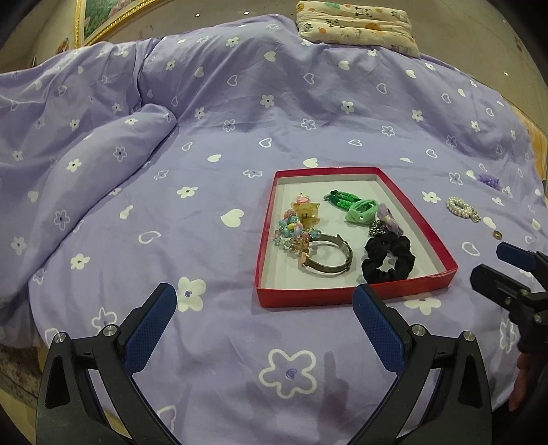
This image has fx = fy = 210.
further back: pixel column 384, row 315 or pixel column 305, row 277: pixel column 305, row 277
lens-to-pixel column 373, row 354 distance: 124 millimeters
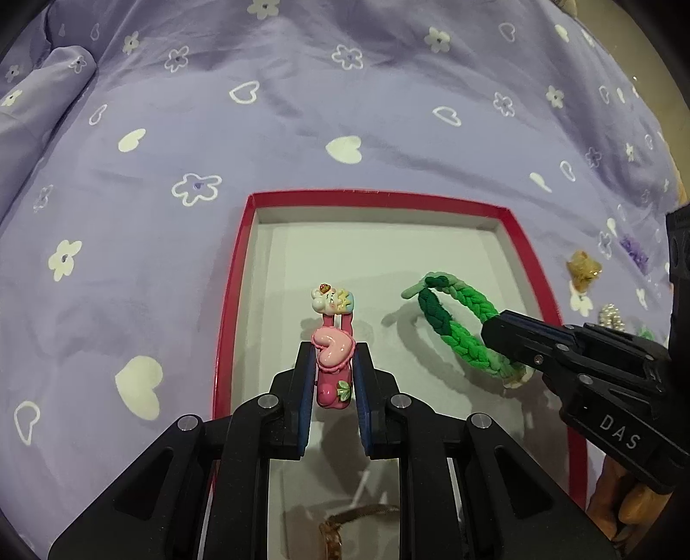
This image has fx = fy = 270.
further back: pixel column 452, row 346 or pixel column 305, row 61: pixel column 305, row 61
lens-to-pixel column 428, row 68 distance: 262 millimeters
